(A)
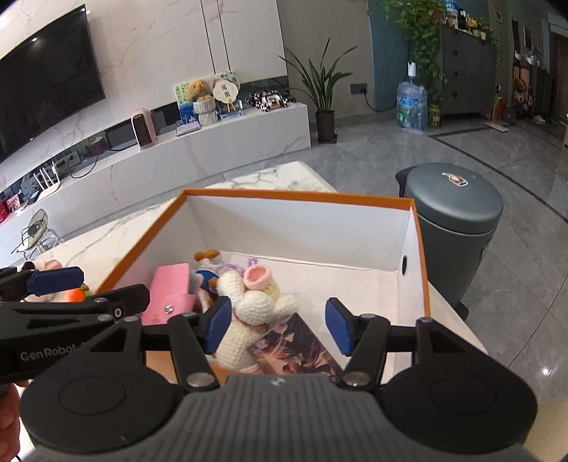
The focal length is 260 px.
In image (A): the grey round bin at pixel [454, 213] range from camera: 42.6 cm
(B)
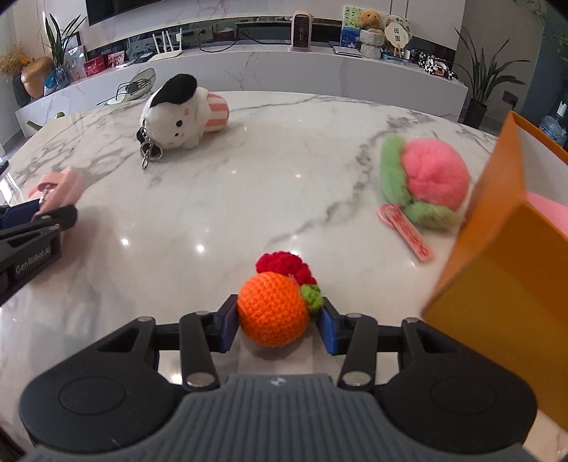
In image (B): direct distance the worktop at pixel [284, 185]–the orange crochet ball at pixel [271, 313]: 16.4 cm
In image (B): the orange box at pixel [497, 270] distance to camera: 10.0 cm
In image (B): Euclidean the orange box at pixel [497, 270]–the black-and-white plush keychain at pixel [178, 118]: 29.9 cm
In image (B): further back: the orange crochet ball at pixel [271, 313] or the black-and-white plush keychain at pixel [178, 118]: The black-and-white plush keychain
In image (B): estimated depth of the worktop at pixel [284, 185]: 25.0 cm
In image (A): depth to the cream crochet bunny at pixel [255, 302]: 23.7 cm
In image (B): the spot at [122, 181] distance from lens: 25.9 cm
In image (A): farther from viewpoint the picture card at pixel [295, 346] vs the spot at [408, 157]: The spot at [408, 157]
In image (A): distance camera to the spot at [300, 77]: 162.4 cm
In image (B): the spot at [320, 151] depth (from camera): 29.2 cm
